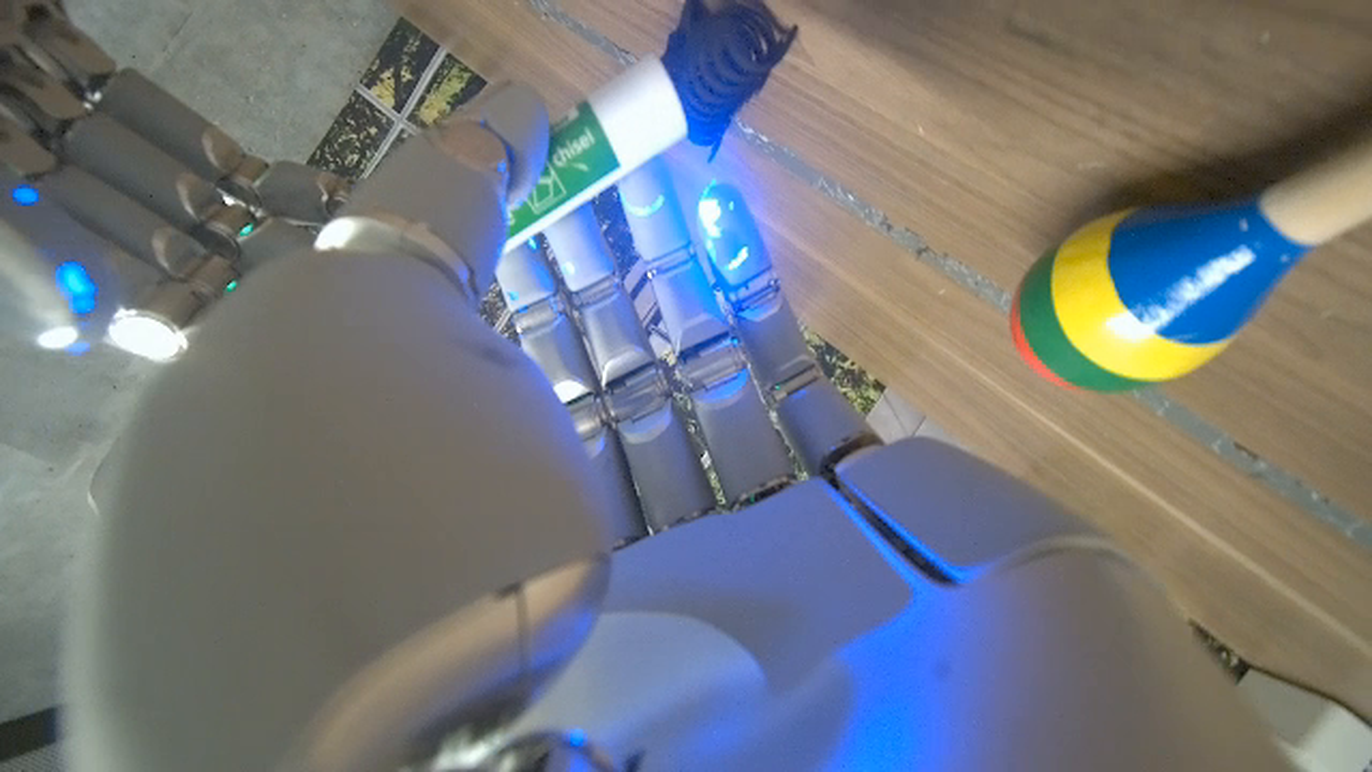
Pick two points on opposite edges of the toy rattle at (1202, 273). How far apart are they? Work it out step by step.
Physical size ≈ 4.2 cm
Edges: (1183, 206), (1224, 349)
Size in pixels = √((1224 − 1183)² + (349 − 206)²) = 149 px
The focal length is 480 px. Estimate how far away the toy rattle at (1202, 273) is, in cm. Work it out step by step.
Distance from the camera = focal length × physical size / size in pixels = 480 × 4.2 / 149 = 13.5 cm
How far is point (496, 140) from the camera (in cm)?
9.8
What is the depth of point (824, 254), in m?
0.371
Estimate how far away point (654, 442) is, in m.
0.134
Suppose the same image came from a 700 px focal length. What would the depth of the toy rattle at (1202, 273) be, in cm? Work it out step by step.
Distance from the camera = focal length × physical size / size in pixels = 700 × 4.2 / 149 = 19.7 cm
